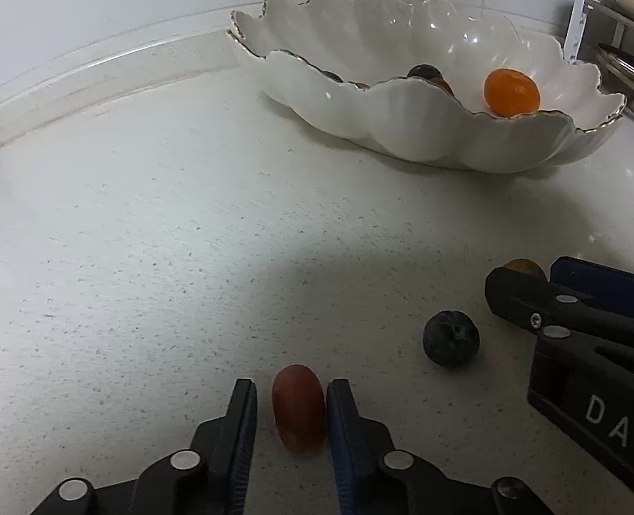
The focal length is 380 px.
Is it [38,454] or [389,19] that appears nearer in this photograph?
[38,454]

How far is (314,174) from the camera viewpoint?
0.21m

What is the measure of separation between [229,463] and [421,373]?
0.274ft

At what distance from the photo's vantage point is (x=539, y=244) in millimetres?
178

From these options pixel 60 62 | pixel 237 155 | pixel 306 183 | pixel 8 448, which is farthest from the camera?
pixel 60 62

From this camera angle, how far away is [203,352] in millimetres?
138

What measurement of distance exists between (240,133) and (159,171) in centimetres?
6.1

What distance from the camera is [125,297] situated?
6.11 inches

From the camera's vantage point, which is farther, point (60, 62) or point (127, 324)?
point (60, 62)

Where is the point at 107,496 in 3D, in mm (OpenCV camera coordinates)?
(-45, 51, 61)

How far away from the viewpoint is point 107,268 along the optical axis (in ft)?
0.55

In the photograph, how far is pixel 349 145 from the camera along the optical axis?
9.09 inches

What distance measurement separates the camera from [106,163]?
0.756ft

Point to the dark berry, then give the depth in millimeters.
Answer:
(451, 338), 128 millimeters

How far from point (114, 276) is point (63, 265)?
1.51 inches

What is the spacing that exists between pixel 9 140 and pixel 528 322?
0.45m

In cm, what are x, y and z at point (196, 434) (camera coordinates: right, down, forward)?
(-3.0, 4.5, 8.5)

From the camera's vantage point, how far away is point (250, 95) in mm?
286
